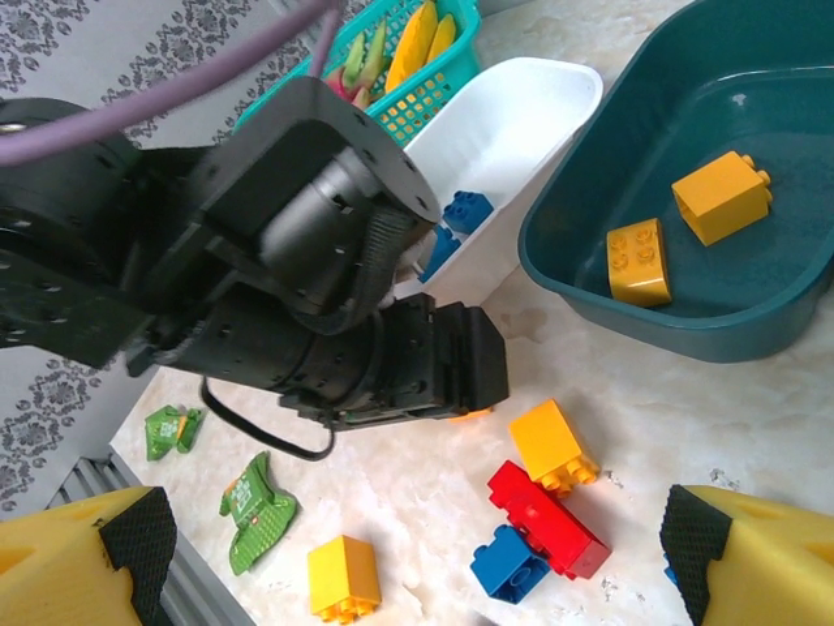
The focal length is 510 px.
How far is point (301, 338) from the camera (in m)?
0.216
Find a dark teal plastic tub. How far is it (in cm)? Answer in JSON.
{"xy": [734, 74], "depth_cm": 36.6}
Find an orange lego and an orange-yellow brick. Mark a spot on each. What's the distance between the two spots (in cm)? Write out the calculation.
Orange lego: pixel (725, 196), depth: about 29.1 cm
Orange-yellow brick: pixel (557, 462), depth: about 27.3 cm
Gap in the image plane: about 17.9 cm
Depth gap = 29.1 - 27.3 = 1.8 cm
Distance = sqrt(gap in the image plane^2 + depth gap^2) = sqrt(17.9^2 + 1.8^2) = 18.0 cm
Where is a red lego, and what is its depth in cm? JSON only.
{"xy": [554, 534], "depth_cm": 25.5}
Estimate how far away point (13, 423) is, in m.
0.639
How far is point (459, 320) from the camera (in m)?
0.279
